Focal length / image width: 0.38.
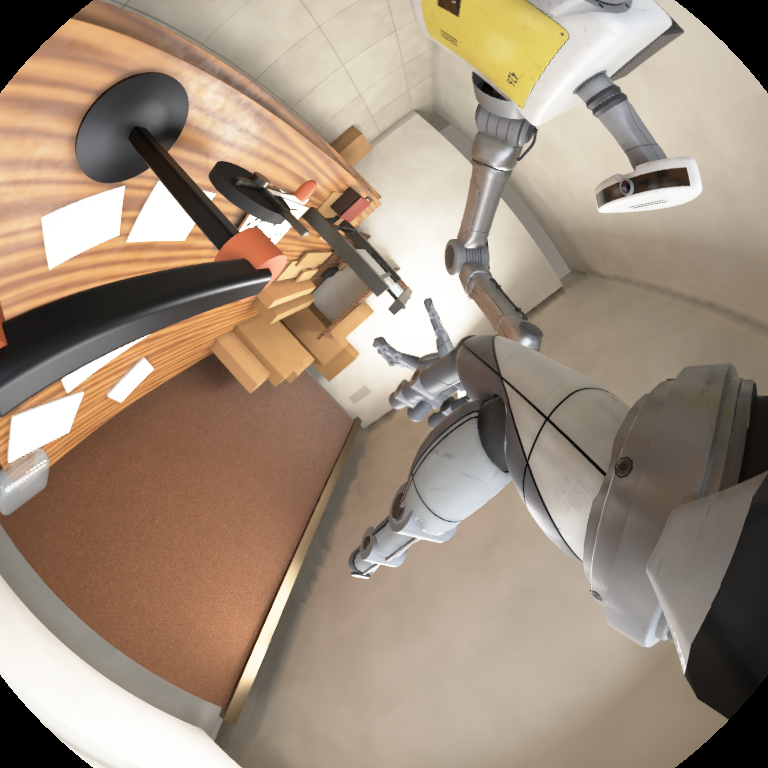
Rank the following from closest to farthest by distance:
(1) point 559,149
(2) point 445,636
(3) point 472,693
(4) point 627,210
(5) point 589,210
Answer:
(4) point 627,210 → (3) point 472,693 → (2) point 445,636 → (1) point 559,149 → (5) point 589,210

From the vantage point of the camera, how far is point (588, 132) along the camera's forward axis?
0.90 meters

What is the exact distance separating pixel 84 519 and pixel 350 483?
2319 mm

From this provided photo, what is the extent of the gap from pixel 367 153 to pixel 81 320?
3.06m

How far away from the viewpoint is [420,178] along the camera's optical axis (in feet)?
7.78

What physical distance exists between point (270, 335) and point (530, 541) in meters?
2.31

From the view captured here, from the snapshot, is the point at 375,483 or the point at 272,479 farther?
the point at 375,483

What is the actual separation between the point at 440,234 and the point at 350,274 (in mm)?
1028

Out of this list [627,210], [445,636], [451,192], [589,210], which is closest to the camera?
[627,210]

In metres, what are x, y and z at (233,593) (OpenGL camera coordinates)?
(-0.904, -1.258, -1.260)

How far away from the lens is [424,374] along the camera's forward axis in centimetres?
17.0

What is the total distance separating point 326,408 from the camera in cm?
314.2

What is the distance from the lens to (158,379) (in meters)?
1.46

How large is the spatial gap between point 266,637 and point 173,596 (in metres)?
0.60

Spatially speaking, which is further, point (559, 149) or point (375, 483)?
point (375, 483)

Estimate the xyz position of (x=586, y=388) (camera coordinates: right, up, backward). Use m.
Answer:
(0.052, -0.001, -0.063)

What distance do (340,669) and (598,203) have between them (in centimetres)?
191.1

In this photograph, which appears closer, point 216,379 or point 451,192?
point 216,379

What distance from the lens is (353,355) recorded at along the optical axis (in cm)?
314.1

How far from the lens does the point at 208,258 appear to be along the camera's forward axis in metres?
0.98

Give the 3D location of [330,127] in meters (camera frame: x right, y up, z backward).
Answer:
(-0.425, 2.038, -1.645)

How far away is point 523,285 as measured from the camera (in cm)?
265.7

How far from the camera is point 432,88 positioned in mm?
1760
